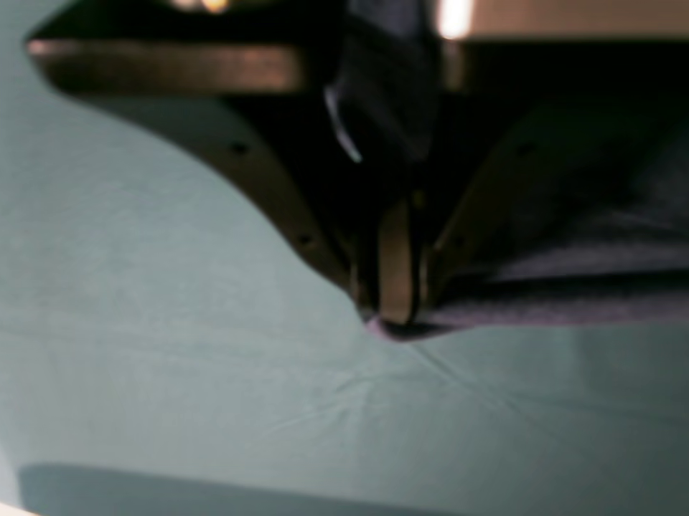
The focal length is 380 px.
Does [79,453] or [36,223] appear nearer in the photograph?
[36,223]

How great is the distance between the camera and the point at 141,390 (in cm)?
32.0

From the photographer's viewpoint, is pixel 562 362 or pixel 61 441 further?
pixel 61 441

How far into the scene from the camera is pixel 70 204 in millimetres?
253

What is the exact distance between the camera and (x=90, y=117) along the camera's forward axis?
227mm

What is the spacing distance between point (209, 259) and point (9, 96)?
0.13 meters

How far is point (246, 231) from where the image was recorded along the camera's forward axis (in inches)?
9.64

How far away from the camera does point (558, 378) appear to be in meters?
0.26

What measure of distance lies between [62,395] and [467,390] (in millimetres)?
320

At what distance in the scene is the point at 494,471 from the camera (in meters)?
0.31

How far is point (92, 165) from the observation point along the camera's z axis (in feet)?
0.79

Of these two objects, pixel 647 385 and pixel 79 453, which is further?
pixel 79 453

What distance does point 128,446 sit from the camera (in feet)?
1.15

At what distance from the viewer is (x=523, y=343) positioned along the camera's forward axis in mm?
254

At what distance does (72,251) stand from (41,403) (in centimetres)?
15.9

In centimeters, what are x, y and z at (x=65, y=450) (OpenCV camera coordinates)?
(-24.4, 17.0, 36.6)

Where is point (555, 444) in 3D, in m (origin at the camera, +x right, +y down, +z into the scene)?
(0.166, 0.147, 0.289)

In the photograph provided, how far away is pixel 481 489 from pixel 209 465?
0.24 metres

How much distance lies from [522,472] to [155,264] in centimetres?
32.3

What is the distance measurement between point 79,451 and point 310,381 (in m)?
0.23

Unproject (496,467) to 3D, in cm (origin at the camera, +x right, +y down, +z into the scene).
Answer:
(12.5, 17.4, 30.9)
